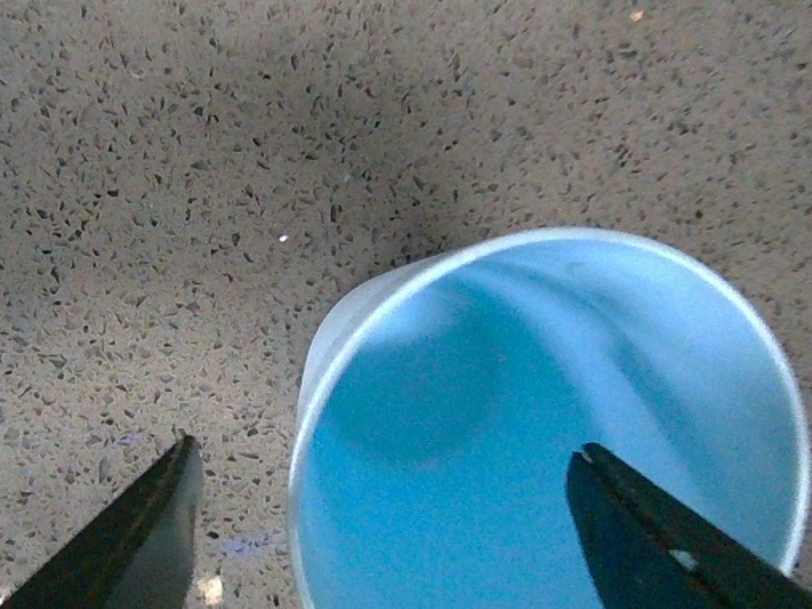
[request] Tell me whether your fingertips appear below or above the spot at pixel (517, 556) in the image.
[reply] above
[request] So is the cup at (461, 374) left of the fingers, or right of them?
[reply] right
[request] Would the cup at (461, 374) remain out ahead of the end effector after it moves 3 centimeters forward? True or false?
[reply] true
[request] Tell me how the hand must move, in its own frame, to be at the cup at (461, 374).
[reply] right by 2.7 centimeters, down by 2.5 centimeters and forward by 6.1 centimeters
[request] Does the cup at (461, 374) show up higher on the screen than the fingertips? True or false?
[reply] true
